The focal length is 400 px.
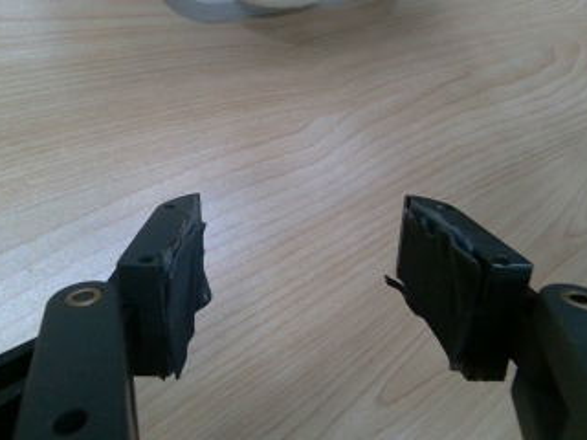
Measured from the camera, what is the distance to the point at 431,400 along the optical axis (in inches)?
7.14

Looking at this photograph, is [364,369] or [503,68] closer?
[364,369]

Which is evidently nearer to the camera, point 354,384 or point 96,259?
point 96,259

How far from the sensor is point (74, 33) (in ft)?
0.571

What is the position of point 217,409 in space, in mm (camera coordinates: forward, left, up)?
(141, 28, -68)

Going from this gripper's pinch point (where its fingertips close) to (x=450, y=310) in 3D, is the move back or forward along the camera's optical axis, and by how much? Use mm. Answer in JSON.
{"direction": "back", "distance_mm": 26}

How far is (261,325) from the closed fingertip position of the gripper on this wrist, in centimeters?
6.5

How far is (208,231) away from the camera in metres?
0.166

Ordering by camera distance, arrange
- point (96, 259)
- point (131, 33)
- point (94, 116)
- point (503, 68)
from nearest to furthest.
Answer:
point (96, 259) → point (94, 116) → point (131, 33) → point (503, 68)

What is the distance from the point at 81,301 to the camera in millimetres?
66

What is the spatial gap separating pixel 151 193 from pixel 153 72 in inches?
2.52

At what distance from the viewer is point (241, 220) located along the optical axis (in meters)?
0.174

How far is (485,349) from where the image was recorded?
0.081 meters

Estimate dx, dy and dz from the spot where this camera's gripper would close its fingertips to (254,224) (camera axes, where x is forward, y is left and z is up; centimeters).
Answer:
(6.4, 1.9, 0.0)

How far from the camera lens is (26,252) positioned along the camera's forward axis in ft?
0.436

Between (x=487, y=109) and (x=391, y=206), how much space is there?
0.133m

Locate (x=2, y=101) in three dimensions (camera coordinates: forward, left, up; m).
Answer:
(0.149, 0.116, 0.047)

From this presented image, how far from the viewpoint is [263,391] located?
0.494 feet

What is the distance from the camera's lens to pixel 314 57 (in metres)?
0.236

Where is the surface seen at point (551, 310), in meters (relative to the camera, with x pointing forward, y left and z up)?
(0.069, -0.042, -0.015)

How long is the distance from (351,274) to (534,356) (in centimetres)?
11.7

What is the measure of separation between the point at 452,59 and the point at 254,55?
0.527 feet

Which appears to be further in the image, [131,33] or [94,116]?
[131,33]

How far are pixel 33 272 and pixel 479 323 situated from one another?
137 millimetres

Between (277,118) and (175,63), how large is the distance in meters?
0.058

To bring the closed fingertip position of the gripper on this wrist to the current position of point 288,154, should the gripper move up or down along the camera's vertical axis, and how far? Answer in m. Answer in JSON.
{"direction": "up", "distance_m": 0.035}

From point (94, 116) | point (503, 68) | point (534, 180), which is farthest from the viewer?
point (503, 68)
